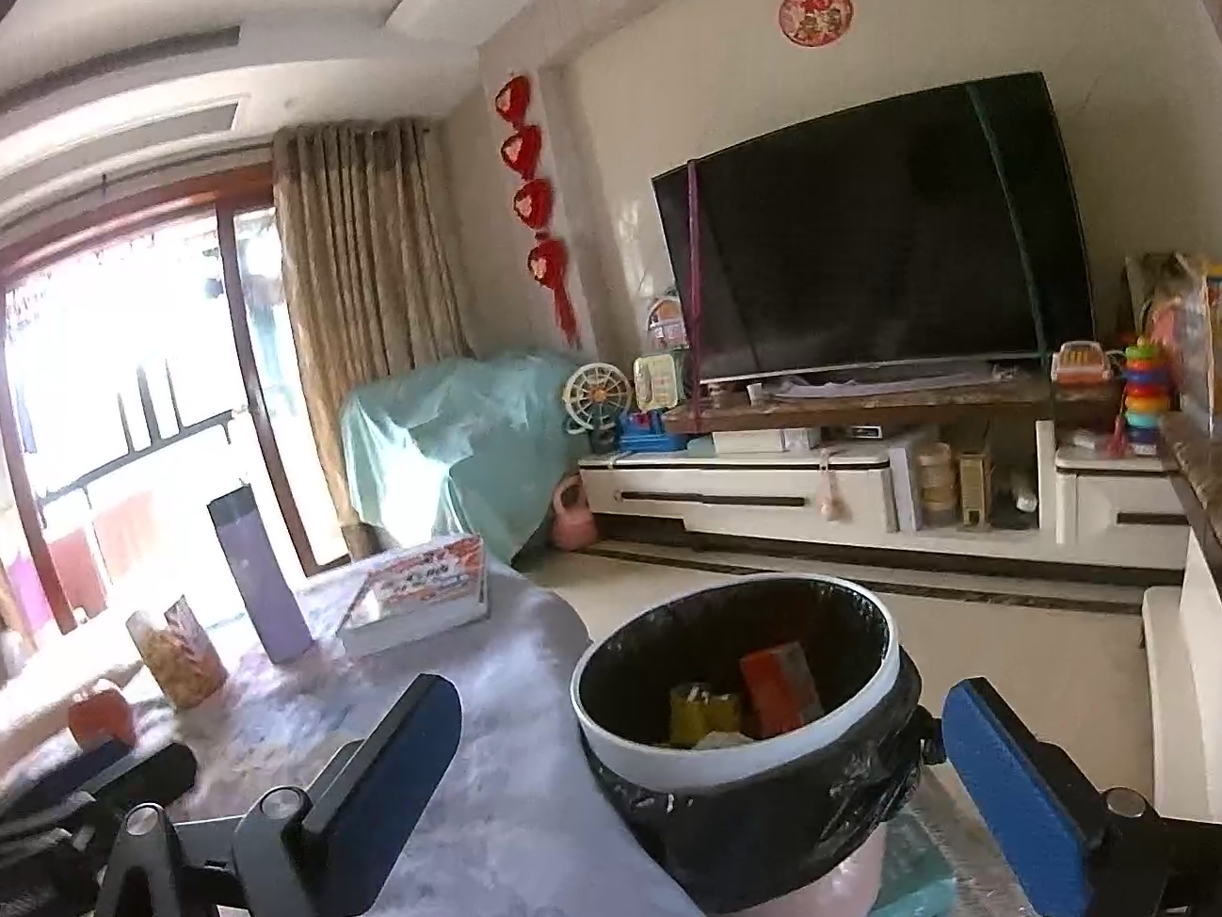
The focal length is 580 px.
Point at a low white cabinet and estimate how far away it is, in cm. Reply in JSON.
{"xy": [780, 497], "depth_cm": 151.3}
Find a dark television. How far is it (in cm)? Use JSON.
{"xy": [884, 243], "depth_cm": 125.0}
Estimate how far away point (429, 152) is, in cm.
229.0
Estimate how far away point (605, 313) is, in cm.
210.9
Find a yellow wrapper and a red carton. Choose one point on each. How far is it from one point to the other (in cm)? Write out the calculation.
Yellow wrapper: pixel (700, 714), depth ≈ 38.3 cm
Red carton: pixel (780, 685), depth ≈ 38.2 cm
Gap in the image plane ≈ 5.8 cm
Depth gap = 38.3 − 38.2 = 0.1 cm
Distance = √(gap in the image plane² + depth gap²) = √(5.8² + 0.1²) = 5.8 cm
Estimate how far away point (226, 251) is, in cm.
175.3
